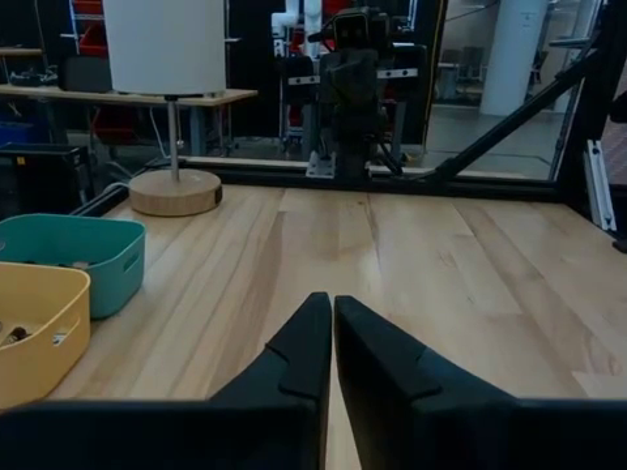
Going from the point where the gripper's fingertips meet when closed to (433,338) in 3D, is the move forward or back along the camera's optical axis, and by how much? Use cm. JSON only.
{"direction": "forward", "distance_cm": 26.7}

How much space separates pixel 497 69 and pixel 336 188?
4.189 meters

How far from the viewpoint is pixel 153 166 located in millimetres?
763

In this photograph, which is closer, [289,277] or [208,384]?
[208,384]

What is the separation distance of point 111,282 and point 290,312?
0.164 metres

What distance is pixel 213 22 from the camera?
54.3 cm

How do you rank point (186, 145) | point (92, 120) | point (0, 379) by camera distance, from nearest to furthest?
point (0, 379) → point (186, 145) → point (92, 120)

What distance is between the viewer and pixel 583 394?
32.3 centimetres

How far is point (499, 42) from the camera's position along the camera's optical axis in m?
4.132

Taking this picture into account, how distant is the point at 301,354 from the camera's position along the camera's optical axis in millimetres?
71

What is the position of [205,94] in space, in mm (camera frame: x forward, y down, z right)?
(566, -190, -146)

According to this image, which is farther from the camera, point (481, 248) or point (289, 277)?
point (481, 248)

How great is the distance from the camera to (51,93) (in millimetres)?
2452

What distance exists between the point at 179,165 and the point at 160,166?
0.139 ft

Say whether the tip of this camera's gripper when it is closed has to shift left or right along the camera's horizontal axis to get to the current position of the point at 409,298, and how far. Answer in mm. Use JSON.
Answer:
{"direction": "right", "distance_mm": 92}

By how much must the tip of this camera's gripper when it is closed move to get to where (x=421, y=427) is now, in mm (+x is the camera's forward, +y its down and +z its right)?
(-53, 6, 10)

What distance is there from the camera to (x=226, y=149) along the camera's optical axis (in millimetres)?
3468

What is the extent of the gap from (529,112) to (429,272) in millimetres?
367

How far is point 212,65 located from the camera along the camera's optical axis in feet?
1.840

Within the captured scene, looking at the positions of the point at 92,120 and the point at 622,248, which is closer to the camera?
the point at 622,248

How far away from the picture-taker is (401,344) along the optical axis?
77 millimetres

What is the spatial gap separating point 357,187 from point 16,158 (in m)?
2.129

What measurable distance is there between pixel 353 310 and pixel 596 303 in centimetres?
45.0

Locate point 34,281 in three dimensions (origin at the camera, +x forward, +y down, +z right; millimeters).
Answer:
(337, 39, -232)

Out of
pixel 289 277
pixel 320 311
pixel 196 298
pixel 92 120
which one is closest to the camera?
pixel 320 311

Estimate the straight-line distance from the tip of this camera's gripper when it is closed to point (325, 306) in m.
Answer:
0.012

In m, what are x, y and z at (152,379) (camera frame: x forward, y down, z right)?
(0.312, 0.109, -0.122)
